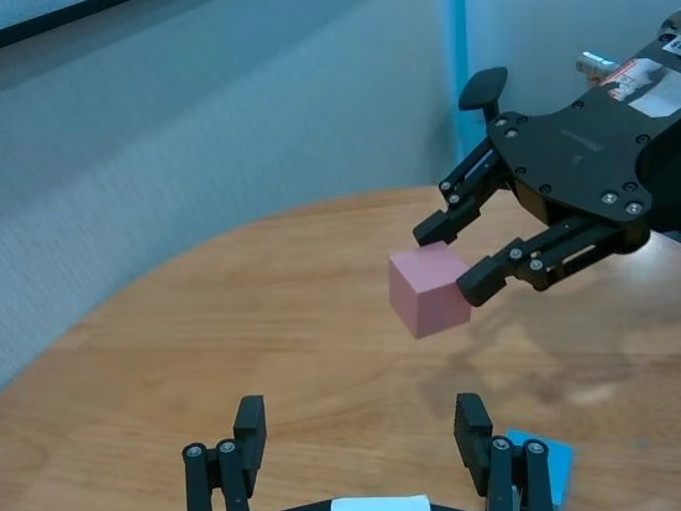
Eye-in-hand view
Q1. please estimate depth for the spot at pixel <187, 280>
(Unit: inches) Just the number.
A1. 19.2

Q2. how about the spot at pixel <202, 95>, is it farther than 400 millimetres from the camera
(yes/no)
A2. yes

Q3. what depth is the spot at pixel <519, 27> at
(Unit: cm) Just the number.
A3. 118.2

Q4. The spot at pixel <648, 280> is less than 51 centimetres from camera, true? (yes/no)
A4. yes

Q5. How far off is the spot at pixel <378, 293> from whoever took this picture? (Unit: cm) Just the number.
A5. 39.2

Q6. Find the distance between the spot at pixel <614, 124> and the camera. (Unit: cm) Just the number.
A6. 21.6

